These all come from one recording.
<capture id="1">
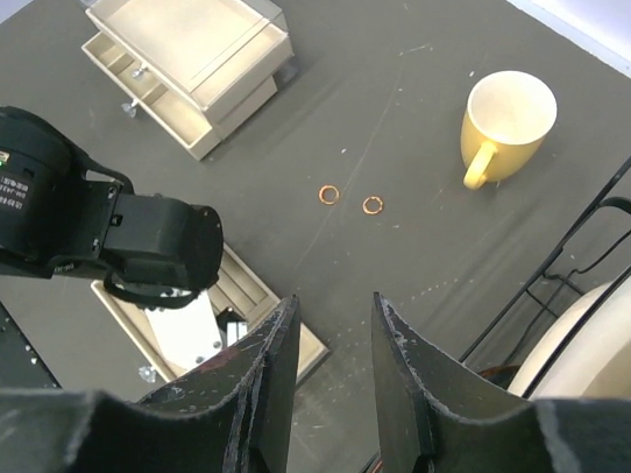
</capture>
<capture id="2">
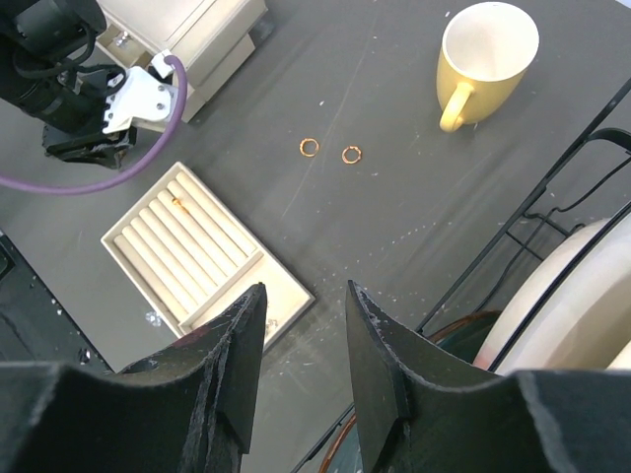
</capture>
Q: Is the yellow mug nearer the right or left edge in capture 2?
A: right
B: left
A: A
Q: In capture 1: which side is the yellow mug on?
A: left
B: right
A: B
